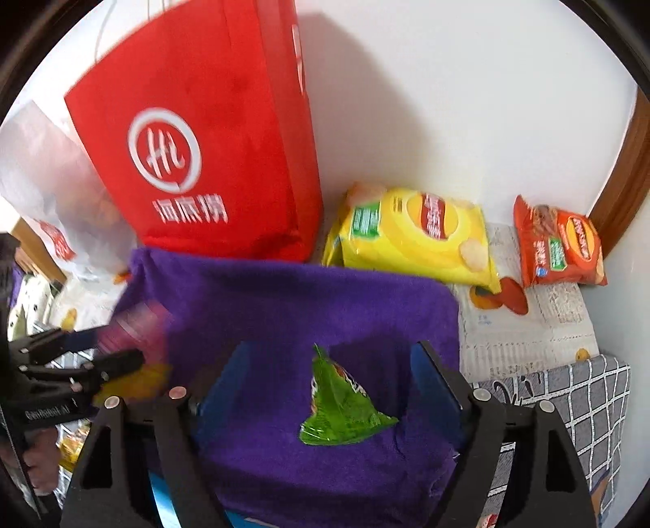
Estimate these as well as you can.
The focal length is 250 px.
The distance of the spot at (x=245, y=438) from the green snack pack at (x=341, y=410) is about 9.1 cm.
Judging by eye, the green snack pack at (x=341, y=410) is 13.4 cm from the camera.
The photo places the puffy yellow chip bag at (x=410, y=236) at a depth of 23.2 cm.
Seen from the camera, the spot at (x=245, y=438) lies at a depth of 15.9 cm.
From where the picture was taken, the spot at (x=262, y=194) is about 18.3 cm away.
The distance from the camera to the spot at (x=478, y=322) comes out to 21.4 cm.
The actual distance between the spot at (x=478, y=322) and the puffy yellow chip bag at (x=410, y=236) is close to 11.0 cm.
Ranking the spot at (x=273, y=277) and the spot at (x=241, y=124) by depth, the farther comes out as the spot at (x=273, y=277).
